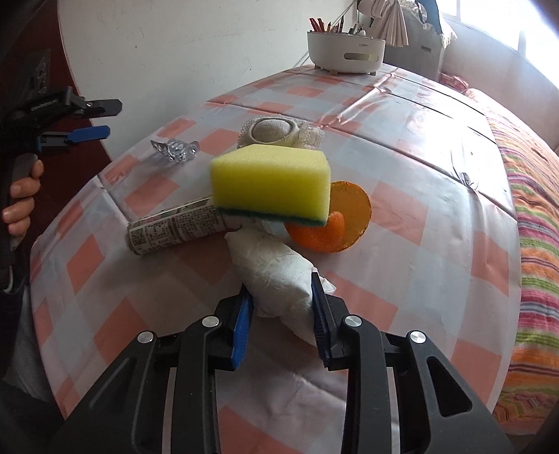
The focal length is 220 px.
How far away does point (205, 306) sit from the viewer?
0.135 meters

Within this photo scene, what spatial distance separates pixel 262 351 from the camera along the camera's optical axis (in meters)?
0.116

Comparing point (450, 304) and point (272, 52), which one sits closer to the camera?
point (450, 304)

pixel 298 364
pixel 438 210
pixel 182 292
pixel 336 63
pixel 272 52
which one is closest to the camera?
pixel 298 364

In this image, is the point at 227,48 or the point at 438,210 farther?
the point at 227,48

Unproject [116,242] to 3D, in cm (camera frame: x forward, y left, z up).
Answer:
(17.3, 16.5, -1.6)

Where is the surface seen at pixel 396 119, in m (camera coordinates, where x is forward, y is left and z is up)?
(0.281, -0.187, 0.172)

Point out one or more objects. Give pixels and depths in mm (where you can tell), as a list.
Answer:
- foil wrapper (175, 150): 242 mm
- checked tablecloth (402, 244): 152 mm
- yellow sponge (272, 182): 96 mm
- striped bedspread (537, 244)
- crumpled white paper wad (274, 265): 99 mm
- rolled printed paper tube (173, 231): 148 mm

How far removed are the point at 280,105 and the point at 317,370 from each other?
1.162 feet

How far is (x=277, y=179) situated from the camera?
95 millimetres

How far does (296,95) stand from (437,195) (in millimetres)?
298

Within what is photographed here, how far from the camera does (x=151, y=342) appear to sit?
0.199 feet

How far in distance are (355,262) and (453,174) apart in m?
0.194

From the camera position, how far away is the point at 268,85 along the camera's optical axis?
0.394m

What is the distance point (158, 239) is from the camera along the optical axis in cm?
14.7

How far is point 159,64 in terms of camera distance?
0.383 meters

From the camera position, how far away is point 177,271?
15.2 centimetres

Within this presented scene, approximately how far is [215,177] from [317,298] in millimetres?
74
